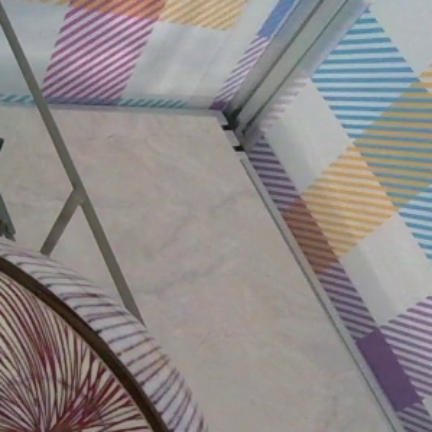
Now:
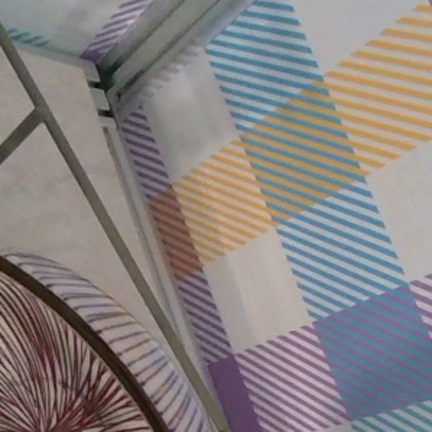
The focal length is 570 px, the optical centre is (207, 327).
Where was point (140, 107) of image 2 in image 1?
[263, 138]
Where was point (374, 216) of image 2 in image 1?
out of view
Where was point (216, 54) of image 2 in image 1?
[321, 80]
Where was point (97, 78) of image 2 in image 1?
[226, 122]
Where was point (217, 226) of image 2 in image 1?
[345, 221]
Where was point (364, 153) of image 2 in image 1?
out of view
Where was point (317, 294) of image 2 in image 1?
out of view
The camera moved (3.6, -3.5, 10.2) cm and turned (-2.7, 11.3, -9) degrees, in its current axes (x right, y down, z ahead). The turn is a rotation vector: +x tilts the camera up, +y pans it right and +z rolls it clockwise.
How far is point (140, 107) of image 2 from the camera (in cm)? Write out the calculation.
Match in image 1: (263, 138)
Lens distortion: small
Corrected for the turn = (263, 138) rotated by (2.7, -11.3, 9) degrees = (182, 111)
Shift in x = 182 - 140 = 42 px
Pixels from centre = 182 - 207 = -25 px
Depth = (focal length * move right - pixels from centre * move ahead) / shift = (570 * 3.6 - (-25) * 10.2) / 42 = (2052 - (-255)) / 42 = 2307 / 42 = 54.9 cm
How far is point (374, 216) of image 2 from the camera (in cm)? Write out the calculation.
Match in image 1: out of view, so can't triangulate
Depth ≈ 43.0 cm
